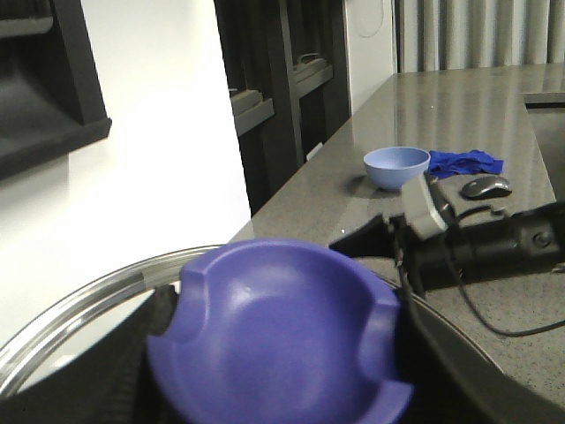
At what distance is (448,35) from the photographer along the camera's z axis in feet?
7.095

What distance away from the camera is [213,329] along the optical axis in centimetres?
9.5

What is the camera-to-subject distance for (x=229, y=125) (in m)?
0.830

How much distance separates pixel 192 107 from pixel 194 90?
1.12 inches

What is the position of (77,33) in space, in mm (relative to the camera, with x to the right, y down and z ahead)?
(-205, -159, 435)

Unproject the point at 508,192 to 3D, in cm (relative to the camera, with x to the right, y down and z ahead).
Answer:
(45.1, -0.1, 87.2)

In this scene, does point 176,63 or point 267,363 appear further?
point 176,63

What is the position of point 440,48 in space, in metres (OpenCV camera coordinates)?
(0.800, -0.735, 2.224)

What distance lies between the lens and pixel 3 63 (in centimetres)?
42.0

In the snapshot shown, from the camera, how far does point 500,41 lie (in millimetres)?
2084

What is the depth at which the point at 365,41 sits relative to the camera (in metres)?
2.266

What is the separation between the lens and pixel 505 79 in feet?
6.094

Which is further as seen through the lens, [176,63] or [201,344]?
[176,63]

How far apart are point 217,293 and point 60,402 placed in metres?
0.043

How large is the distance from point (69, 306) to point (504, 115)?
1.469 metres

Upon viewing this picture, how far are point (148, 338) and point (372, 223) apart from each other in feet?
1.359

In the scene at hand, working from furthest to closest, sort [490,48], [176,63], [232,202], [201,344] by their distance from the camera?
[490,48] > [232,202] > [176,63] > [201,344]

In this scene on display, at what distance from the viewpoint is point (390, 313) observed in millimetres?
96

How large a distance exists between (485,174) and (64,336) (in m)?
0.970

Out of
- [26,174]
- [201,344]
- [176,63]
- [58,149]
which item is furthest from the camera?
[176,63]

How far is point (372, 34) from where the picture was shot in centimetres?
224.5

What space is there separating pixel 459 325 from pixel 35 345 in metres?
0.536

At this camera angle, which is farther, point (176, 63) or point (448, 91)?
point (448, 91)
